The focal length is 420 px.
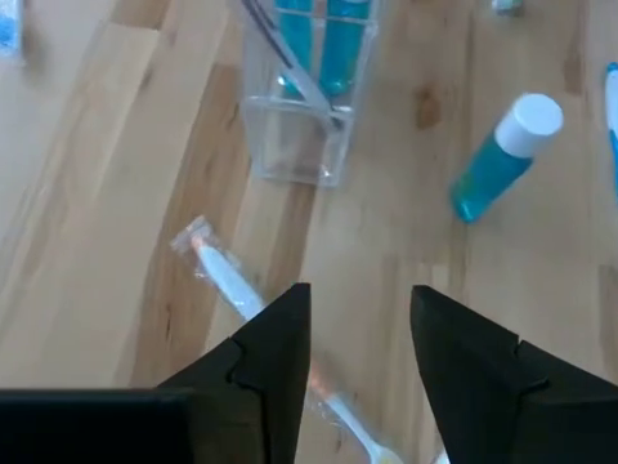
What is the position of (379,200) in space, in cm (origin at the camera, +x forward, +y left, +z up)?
(26.6, -4.5, 2.0)

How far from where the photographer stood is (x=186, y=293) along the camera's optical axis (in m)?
0.24

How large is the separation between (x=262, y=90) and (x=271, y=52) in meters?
0.07

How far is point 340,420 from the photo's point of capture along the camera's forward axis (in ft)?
0.72

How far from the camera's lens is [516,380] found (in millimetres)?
59

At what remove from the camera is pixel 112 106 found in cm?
28.4

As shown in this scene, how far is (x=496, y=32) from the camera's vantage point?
315 mm

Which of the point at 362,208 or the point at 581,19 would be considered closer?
the point at 362,208

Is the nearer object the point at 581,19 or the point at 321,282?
the point at 321,282

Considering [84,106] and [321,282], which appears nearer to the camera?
[321,282]

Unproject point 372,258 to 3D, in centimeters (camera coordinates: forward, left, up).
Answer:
(25.3, -3.9, -1.6)

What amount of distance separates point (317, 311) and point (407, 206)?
0.289 ft

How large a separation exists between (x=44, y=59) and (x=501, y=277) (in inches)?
13.30

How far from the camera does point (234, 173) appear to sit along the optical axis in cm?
27.0

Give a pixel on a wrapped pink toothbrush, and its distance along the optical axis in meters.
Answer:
(247, 299), 0.237 meters

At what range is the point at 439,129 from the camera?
0.935 ft

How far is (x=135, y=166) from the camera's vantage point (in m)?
0.27

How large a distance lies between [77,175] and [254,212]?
0.11 m
